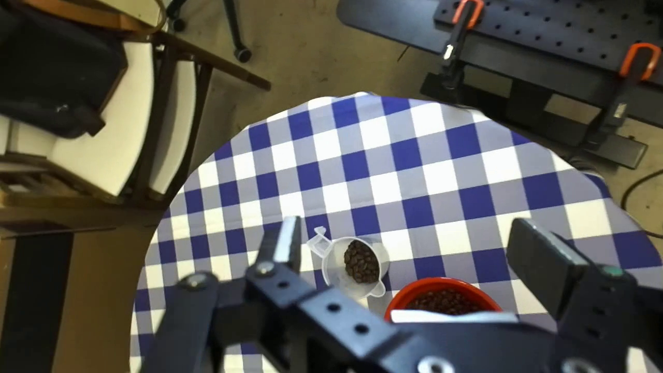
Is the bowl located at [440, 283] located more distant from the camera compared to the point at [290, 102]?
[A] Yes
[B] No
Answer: [B]
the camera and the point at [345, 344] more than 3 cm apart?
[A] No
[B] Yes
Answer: [B]
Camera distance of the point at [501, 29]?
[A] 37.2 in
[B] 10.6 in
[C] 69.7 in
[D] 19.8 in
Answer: [D]
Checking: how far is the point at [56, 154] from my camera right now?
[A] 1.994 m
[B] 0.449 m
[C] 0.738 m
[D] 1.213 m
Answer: [D]
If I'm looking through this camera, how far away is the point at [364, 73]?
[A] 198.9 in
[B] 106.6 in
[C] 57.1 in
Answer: [C]
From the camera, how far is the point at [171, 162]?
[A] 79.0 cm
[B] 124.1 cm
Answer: [B]
